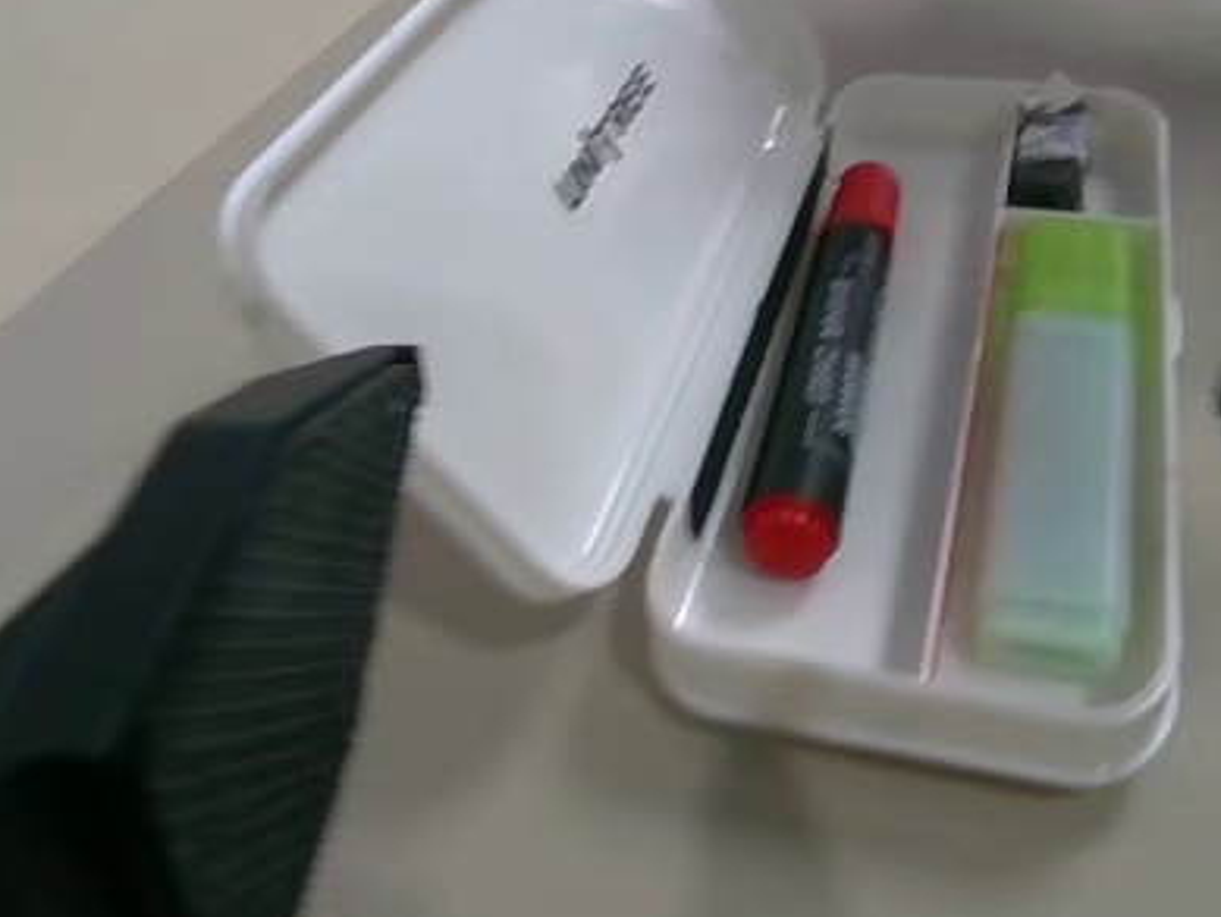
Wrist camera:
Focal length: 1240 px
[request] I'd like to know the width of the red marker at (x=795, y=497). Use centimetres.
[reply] 1.6 cm
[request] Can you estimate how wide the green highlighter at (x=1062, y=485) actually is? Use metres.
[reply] 0.025 m
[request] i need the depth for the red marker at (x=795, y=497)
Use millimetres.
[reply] 212 mm
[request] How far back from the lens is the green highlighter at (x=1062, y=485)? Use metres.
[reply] 0.217 m
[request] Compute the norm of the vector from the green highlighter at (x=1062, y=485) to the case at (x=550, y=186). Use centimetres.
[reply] 10.8 cm
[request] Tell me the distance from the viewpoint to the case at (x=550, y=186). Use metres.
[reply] 0.232 m
